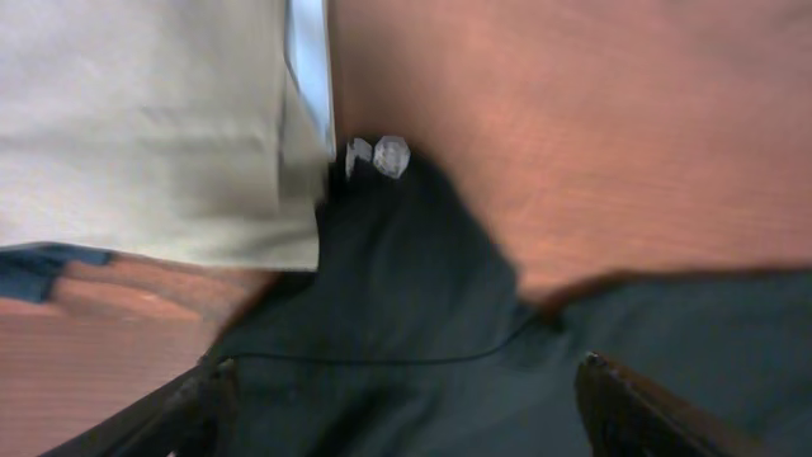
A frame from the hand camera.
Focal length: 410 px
What's the distance from my viewpoint to the black garment at pixel (399,362)? I need it in centimetres.
Approx. 20.9 centimeters
From where this photo was taken, how far away is the dark fabric at pixel (32,265)? I need it in centimetres.
Approx. 17.9 centimeters
Please report the left/right offset of the dark fabric at pixel (32,265) from the gripper. I need it in centimetres.
16.5 centimeters to the left
